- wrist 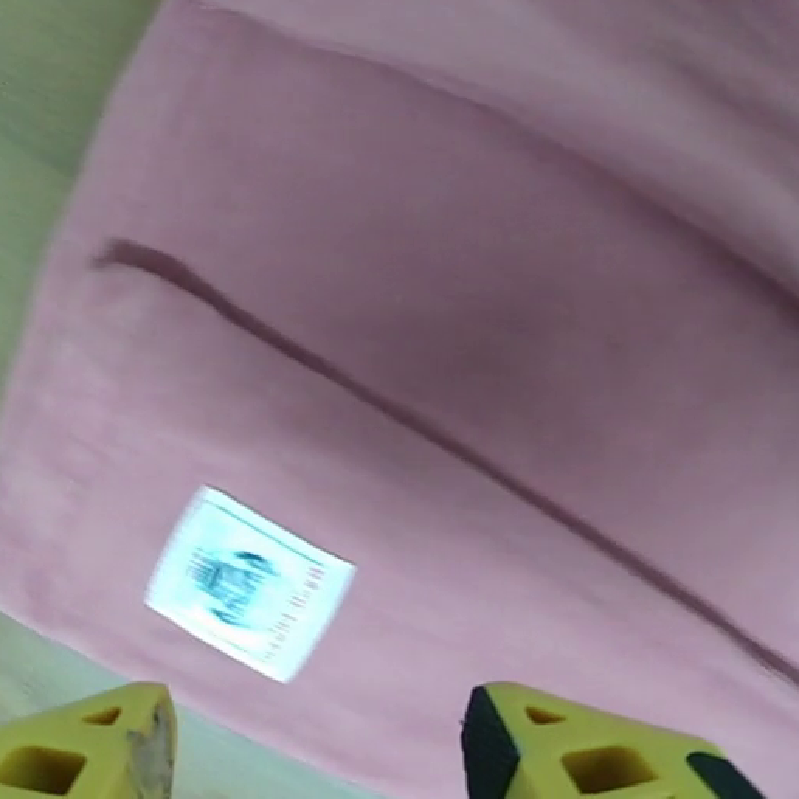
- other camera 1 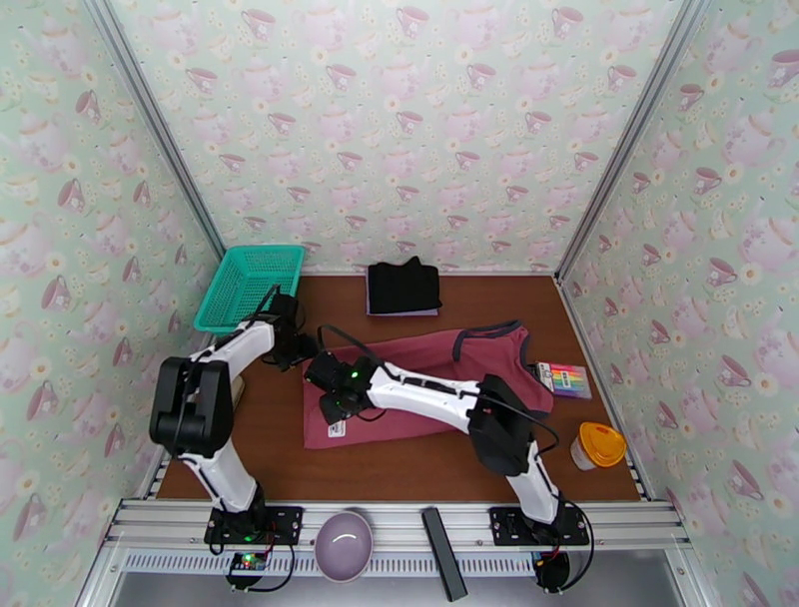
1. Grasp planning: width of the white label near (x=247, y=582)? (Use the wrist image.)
4.8 centimetres.
